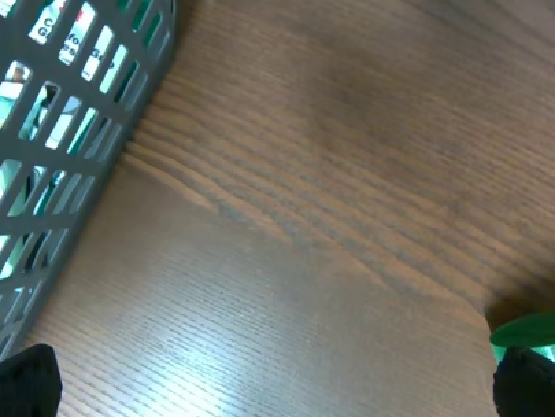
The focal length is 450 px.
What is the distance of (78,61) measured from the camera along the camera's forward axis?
213 millimetres

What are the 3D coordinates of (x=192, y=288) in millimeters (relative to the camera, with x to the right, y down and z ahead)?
(-62, 59, 326)

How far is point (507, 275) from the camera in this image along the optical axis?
31.7 centimetres

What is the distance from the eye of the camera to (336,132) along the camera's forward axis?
1.081ft

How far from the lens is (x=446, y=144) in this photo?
1.068ft

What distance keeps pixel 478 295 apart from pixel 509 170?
0.093 meters

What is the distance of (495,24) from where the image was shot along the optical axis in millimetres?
330

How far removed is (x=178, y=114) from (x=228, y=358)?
18.4cm

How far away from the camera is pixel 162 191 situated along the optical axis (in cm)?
33.2

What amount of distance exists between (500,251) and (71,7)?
30.3 cm

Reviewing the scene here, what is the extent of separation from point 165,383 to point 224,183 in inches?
6.00

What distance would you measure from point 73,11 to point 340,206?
0.208m

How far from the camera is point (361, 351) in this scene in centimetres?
31.8

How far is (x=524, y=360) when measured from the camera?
0.281ft

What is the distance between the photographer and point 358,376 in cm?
31.7

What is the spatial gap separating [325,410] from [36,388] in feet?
0.877

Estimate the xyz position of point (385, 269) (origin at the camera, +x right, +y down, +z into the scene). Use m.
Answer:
(0.078, 0.044, 0.321)

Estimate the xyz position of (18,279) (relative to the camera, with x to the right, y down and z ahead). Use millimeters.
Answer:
(-152, 42, 261)
